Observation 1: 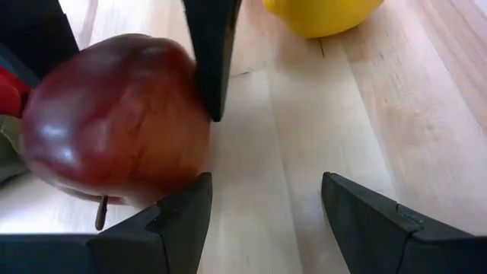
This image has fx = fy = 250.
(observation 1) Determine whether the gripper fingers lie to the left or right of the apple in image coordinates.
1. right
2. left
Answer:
1
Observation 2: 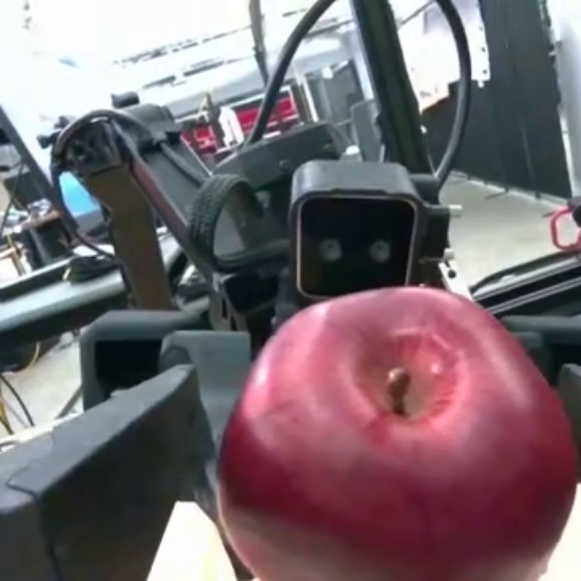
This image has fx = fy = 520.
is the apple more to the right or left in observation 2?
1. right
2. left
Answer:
1
